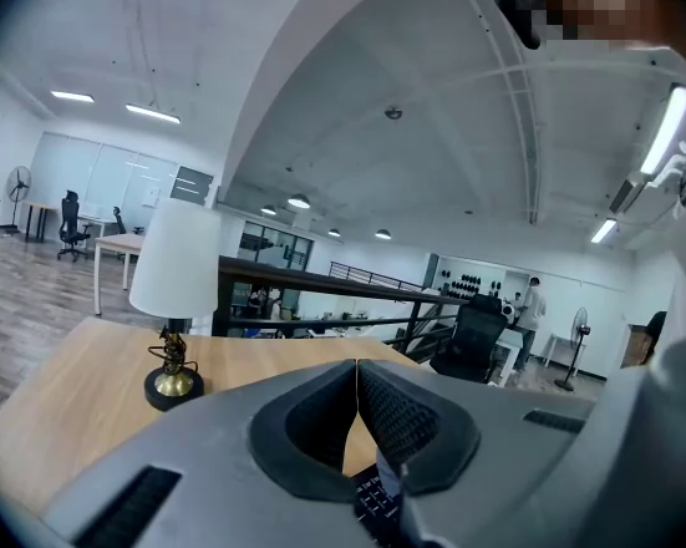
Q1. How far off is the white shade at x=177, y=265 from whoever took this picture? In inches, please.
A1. 8.8 in.

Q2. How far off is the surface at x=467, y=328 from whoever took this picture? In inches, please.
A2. 65.0 in.

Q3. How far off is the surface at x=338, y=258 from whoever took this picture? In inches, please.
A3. 282.0 in.

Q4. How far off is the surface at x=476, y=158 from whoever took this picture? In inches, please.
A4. 96.7 in.

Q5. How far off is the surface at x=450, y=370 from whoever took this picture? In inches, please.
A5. 53.3 in.

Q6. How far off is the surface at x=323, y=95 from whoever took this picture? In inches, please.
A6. 82.2 in.

